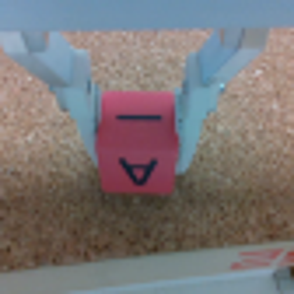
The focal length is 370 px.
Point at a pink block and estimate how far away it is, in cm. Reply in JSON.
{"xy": [138, 145], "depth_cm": 16.7}
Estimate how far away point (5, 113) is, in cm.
22.0
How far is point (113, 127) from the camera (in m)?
0.171
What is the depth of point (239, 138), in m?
0.217
